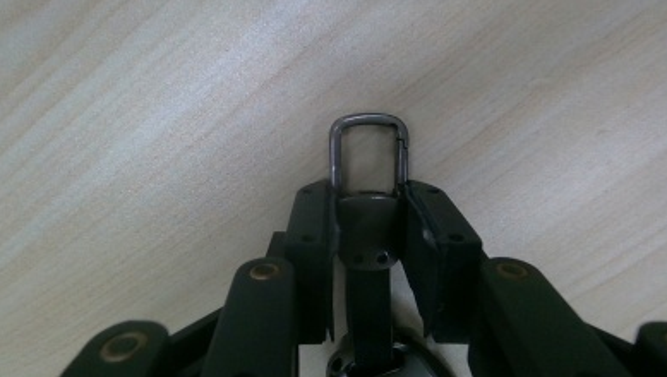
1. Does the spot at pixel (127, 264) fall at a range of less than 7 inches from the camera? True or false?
true
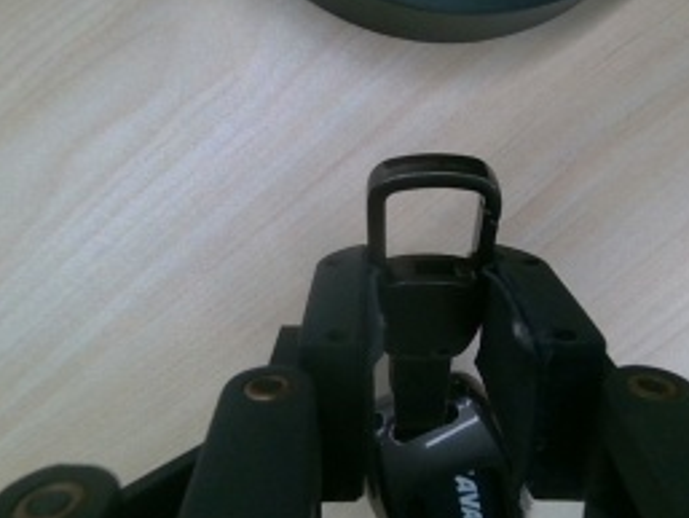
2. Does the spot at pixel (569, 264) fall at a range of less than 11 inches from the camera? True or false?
true
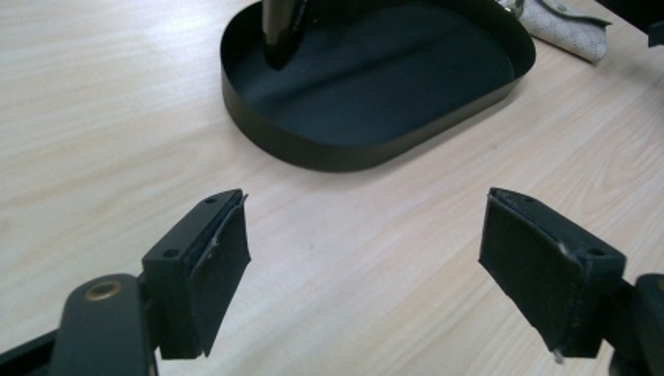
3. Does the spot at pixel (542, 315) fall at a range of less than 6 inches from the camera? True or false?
true
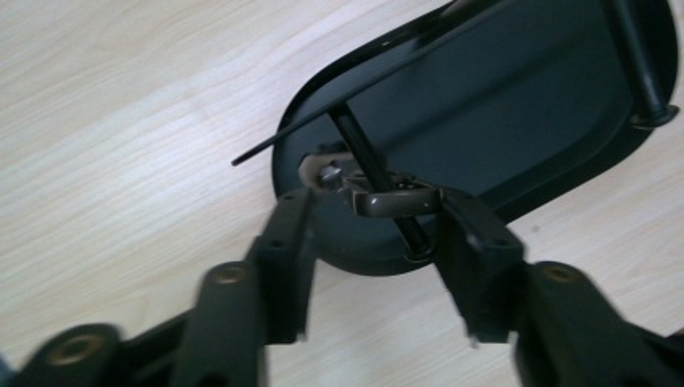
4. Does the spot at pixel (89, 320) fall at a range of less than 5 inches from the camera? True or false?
false
